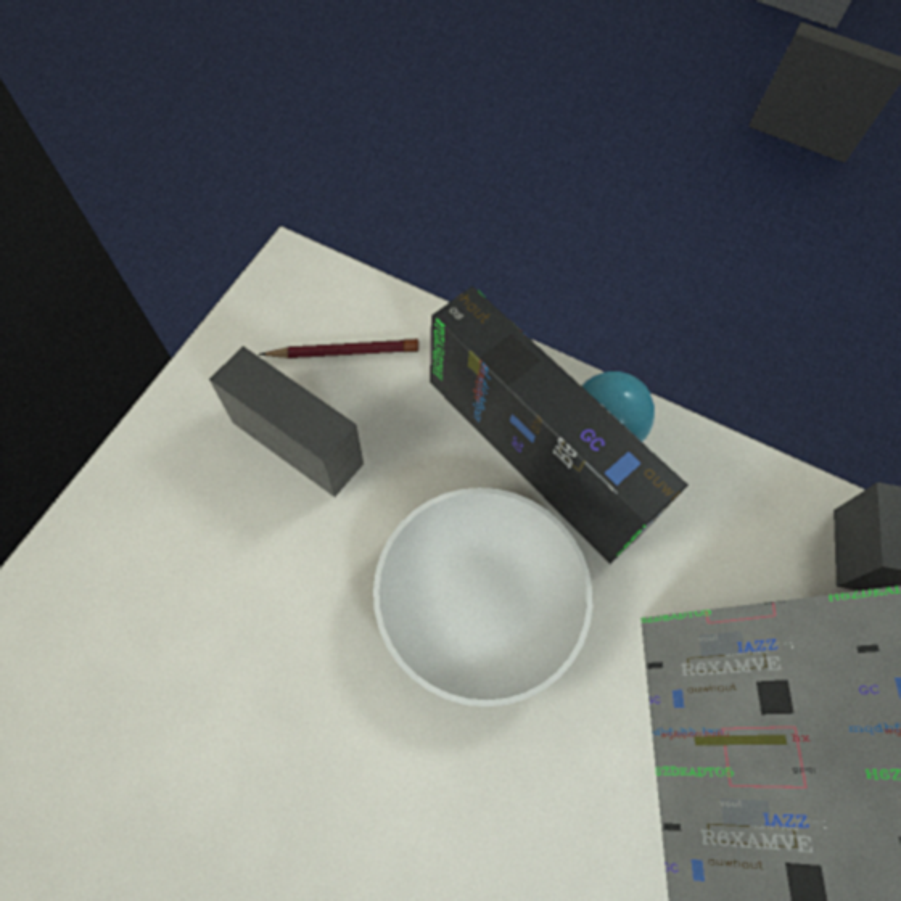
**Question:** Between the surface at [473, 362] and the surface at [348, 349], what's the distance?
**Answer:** Approximately 11 centimetres.

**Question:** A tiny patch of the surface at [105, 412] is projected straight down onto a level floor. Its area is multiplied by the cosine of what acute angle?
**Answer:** Approximately 90 degrees.

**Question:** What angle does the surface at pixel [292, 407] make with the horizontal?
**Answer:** Approximately 0 degrees.

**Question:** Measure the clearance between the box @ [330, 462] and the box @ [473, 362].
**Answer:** Approximately 7 centimetres.

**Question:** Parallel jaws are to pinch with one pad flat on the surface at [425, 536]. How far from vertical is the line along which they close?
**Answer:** Approximately 48 degrees.

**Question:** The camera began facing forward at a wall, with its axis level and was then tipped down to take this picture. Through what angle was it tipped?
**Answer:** Approximately 65 degrees.

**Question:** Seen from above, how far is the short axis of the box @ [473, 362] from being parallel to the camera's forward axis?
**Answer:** Approximately 48 degrees.

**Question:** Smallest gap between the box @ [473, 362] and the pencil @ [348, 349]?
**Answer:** Approximately 2 centimetres.

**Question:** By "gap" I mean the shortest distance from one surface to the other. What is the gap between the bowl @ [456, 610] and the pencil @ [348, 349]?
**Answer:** Approximately 11 centimetres.

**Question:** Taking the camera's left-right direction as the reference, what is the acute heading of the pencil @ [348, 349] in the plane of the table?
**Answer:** Approximately 5 degrees.

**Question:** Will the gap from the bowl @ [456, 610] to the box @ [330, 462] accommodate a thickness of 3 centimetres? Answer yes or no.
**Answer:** Yes.

